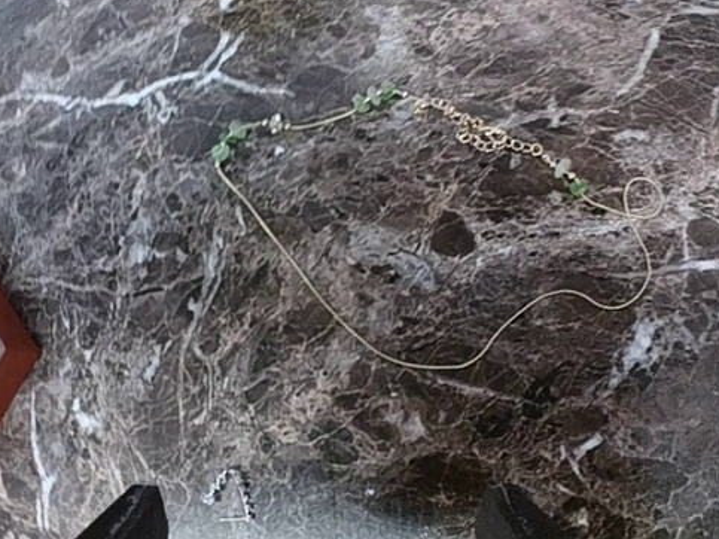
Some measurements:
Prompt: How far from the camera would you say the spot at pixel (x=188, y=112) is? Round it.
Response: Depth: 0.22 m.

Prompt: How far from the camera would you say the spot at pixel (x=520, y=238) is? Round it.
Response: Depth: 0.17 m.

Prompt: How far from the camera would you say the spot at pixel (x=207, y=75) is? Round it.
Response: Depth: 0.22 m.

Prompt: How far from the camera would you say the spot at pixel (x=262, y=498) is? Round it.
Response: Depth: 0.18 m.

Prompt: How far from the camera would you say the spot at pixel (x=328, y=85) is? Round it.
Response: Depth: 0.21 m.

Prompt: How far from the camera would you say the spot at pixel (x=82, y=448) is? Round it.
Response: Depth: 0.20 m.

